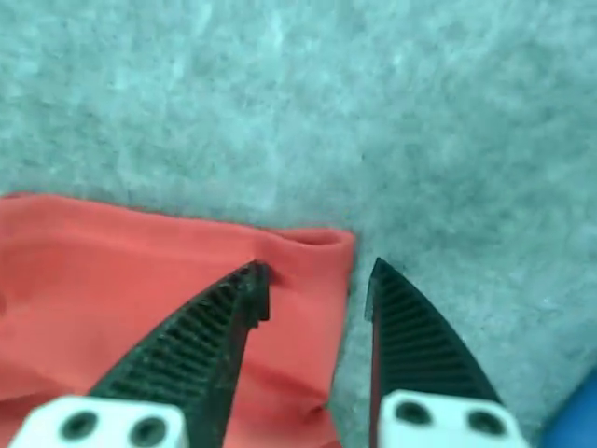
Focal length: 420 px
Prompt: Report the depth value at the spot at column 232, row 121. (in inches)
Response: about 4.1 in

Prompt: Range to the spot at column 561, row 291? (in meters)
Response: about 0.128 m

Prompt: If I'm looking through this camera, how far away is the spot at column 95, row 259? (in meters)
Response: about 0.125 m

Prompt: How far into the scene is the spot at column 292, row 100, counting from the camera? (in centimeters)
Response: about 10.0 cm

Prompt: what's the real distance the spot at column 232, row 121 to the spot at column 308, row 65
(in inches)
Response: about 0.9 in

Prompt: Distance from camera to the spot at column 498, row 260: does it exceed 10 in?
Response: no

